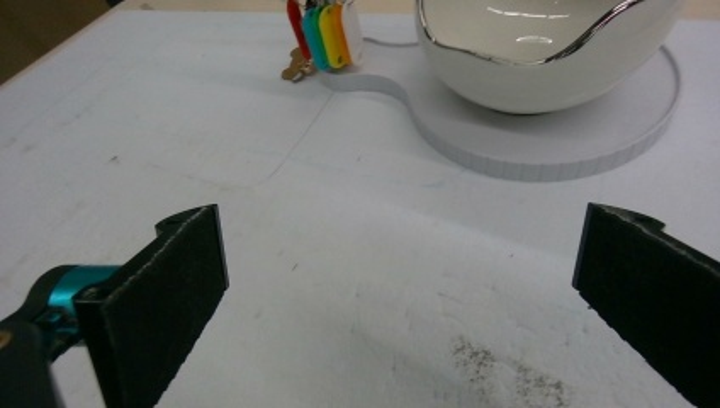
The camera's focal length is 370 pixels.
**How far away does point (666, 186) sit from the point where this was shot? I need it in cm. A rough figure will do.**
20

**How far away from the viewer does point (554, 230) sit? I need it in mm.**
196

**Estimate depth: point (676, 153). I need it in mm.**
208

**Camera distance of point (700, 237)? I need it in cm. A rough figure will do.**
18

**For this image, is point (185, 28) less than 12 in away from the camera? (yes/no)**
No.

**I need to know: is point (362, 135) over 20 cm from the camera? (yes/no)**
Yes.

